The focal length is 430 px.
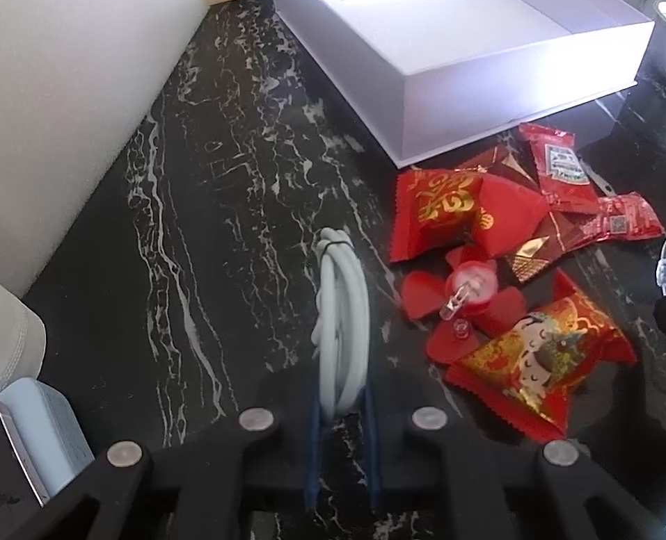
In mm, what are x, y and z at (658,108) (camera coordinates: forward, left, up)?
(237, -248, 115)

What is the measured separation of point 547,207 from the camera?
0.597 ft

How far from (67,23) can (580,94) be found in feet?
1.10

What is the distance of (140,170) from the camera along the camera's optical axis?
24.1 centimetres

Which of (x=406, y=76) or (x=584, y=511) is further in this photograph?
(x=406, y=76)

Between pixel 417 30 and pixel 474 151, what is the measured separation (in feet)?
0.45

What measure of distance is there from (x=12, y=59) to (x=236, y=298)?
0.18 m

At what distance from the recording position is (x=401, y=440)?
8.0cm

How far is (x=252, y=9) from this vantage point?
13.33 inches

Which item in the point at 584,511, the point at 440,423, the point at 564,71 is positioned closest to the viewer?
the point at 584,511

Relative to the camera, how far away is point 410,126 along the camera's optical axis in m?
0.20

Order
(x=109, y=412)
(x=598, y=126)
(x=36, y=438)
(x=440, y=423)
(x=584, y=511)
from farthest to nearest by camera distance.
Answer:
(x=598, y=126) > (x=109, y=412) > (x=36, y=438) > (x=440, y=423) > (x=584, y=511)

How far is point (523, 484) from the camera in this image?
2.63 inches

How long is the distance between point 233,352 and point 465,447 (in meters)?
0.13

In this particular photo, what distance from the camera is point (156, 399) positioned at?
17.0cm

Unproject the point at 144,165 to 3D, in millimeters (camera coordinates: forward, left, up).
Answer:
(243, 118, 63)

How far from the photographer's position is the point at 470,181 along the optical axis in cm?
16.9

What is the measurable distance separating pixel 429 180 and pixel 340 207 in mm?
47

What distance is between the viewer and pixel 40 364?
0.584 ft

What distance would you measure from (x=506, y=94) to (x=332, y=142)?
0.10 meters

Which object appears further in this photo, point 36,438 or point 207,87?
point 207,87

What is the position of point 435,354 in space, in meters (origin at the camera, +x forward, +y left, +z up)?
(0.169, -0.041, -0.035)

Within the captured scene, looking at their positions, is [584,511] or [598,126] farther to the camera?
[598,126]
